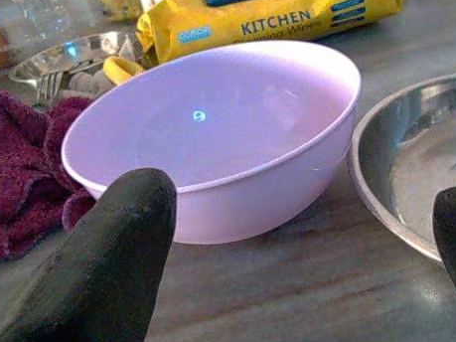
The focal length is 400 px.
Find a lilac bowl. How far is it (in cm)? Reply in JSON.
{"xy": [248, 122], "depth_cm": 24.7}
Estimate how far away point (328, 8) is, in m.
0.355
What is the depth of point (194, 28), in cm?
34.6
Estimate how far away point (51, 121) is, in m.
0.262
